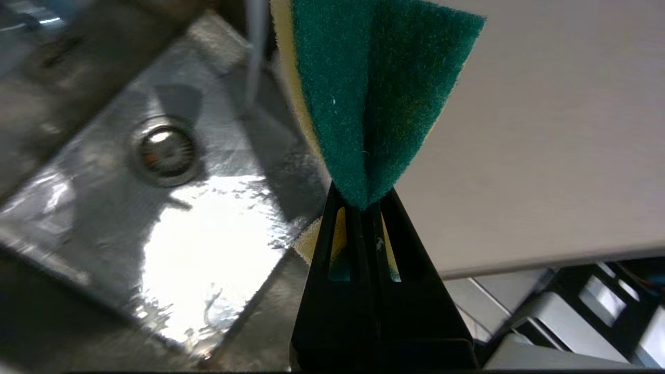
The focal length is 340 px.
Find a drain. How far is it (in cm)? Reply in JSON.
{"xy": [164, 149], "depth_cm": 55.6}
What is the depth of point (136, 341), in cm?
50.3
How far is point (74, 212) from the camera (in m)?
0.499
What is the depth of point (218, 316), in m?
0.567
